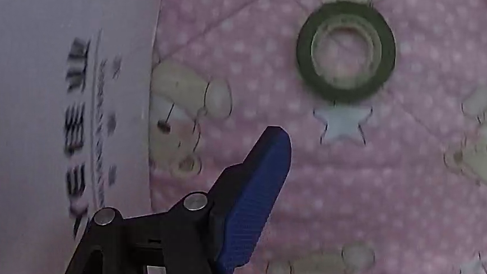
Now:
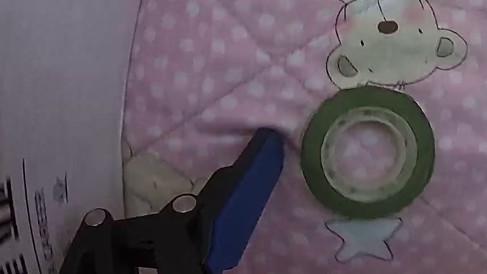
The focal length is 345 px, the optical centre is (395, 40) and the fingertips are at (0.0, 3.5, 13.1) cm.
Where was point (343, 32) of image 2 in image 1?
out of view
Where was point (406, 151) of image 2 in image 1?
[374, 52]
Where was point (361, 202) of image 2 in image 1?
[341, 89]
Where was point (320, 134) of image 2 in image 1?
[309, 36]
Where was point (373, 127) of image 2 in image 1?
[349, 32]
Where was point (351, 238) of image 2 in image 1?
[332, 122]
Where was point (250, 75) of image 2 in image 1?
out of view
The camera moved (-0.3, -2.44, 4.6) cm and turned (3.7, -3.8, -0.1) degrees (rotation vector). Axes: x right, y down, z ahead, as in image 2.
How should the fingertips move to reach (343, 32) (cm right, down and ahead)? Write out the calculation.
Match in image 1: out of view, so can't triangulate
Depth by eye ~ 12.5 cm
Right of the camera = (x - centre x) * depth / focal length = (343 - 395) * 12.5 / 345 = -1.9 cm
Down from the camera = (y - centre y) * depth / focal length = (32 - 40) * 12.5 / 345 = -0.3 cm
From the fingertips = (right, down, depth) - fingertips = (-1.9, -0.3, 12.5) - (0.0, 3.5, 13.1) = (-1.9, -3.8, -0.6) cm
Would closing now pinch that exact spot? no
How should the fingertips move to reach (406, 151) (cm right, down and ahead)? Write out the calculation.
Match in image 1: (374, 52)
Lens distortion: small
Without the rotation = (374, 52) rotated by (-3.7, 3.8, 0.1) degrees = (397, 74)
Parallax in y = 74 - 151 = -77 px
Pixels from centre = 74 - 40 = 34 px
Depth = (focal length * move down - pixels from centre * move ahead) / parallax = (345 * (-2.44) - 34 * 4.6) / (-77) = (-841.8 - 156.4) / (-77) = -998.2 / (-77) = 13.0 cm
Right of the camera ~ 0.4 cm
Down from the camera ~ 4.4 cm
From the fingertips = (right, down, depth) - fingertips = (0.4, 4.4, 13.0) - (0.0, 3.5, 13.1) = (0.4, 0.9, -0.1) cm
Would closing now pinch that exact spot? yes
